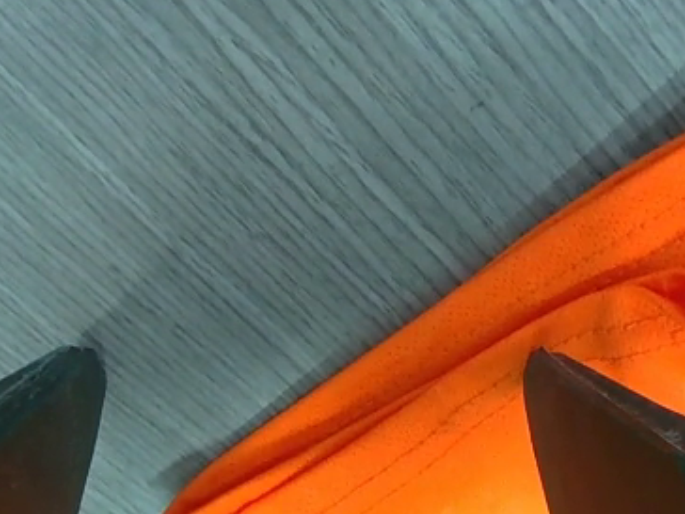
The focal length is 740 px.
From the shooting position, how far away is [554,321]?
15.1 centimetres

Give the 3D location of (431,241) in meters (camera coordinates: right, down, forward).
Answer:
(0.018, -0.003, 0.151)

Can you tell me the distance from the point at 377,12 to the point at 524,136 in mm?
37

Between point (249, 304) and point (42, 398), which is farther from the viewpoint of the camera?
point (249, 304)

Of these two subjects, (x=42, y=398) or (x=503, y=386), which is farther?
(x=503, y=386)

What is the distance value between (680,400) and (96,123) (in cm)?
13.0

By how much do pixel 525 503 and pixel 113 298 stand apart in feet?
0.329

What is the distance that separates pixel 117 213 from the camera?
144 millimetres

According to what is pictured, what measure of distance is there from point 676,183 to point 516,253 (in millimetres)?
34

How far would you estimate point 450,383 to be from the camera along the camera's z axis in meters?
0.153

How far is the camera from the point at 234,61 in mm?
138

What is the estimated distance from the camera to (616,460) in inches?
4.14

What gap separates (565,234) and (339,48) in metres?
0.058

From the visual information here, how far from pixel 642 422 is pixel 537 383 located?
0.134ft

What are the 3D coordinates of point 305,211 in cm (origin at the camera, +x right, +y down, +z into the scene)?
(-0.7, -0.9, 14.7)

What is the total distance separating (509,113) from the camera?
0.146 meters

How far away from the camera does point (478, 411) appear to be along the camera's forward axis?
0.509 feet

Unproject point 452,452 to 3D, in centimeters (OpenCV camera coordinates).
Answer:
(2.4, 4.2, 15.7)

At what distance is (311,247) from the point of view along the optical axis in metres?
0.149

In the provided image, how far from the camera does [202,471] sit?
15.9cm

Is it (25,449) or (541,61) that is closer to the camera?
(25,449)
